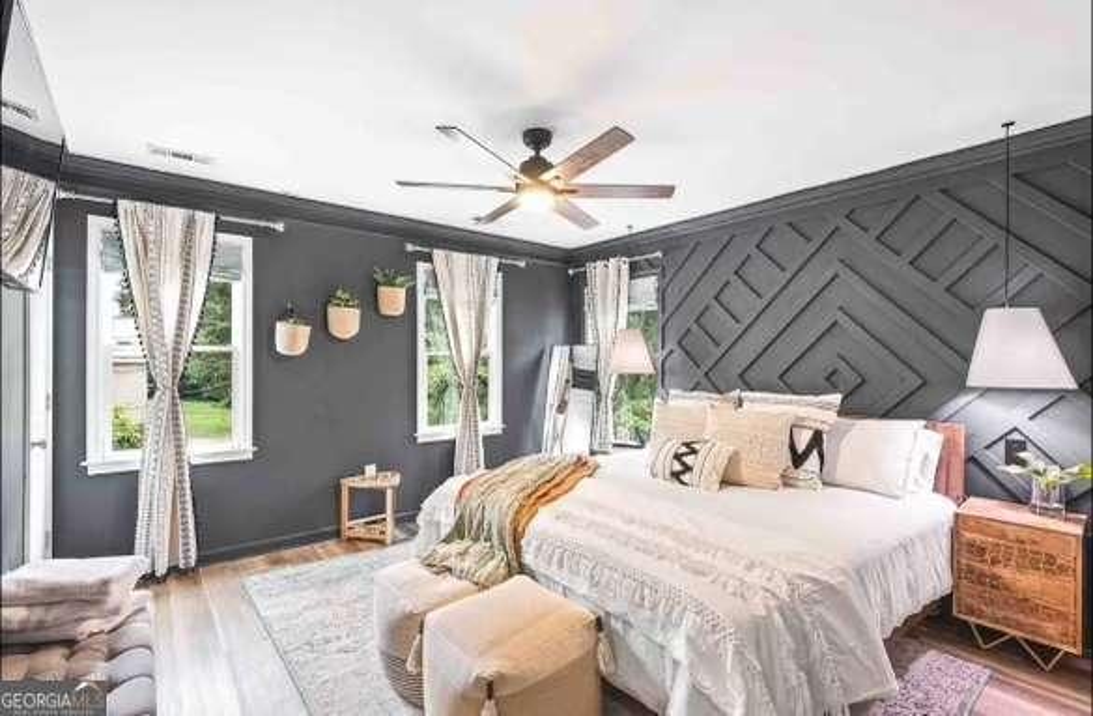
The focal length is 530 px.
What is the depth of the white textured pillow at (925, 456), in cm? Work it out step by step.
Edge pixels: (930, 428), (917, 493)
True size ≈ 32.7 cm
Apparent size = √((930 - 917)² + (493 - 428)²) = 66 px
Depth = focal length × true size / apparent size = 530 × 32.7 / 66 = 262.6 cm
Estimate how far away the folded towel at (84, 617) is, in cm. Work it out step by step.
Edge pixels: (0, 623), (148, 605)
True size ≈ 28.1 cm
Apparent size = √((148 - 0)² + (623 - 605)²) = 149 px
Depth = focal length × true size / apparent size = 530 × 28.1 / 149 = 100.0 cm
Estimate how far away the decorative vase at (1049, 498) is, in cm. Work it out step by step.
Edge pixels: (1047, 481), (1047, 516)
True size ≈ 15.0 cm
Apparent size = 516 - 481 = 35 px
Depth = focal length × true size / apparent size = 530 × 15.0 / 35 = 227.1 cm
